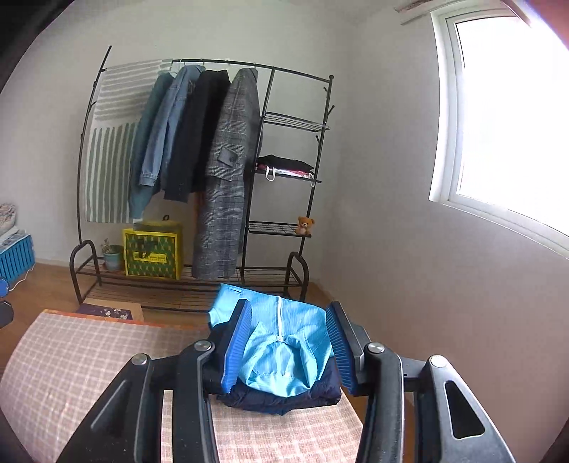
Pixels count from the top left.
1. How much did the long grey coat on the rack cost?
The photo can't tell me what the coat cost.
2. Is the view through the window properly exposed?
No, the window is washed out to bright white, so nothing outside can be seen.
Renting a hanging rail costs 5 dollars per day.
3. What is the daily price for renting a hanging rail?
5 dollars
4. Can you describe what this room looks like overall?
It is a pale-walled room with a dark metal rack holding hanging clothes, side shelves and a few items below. In front, a bright blue garment rests on dark fabric on a checked surface, between the gripper's black and blue fingers. A white-framed window is set in the right wall.
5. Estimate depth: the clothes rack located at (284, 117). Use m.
0.97
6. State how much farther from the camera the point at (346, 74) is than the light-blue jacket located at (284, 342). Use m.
0.77
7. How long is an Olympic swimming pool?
50 metres
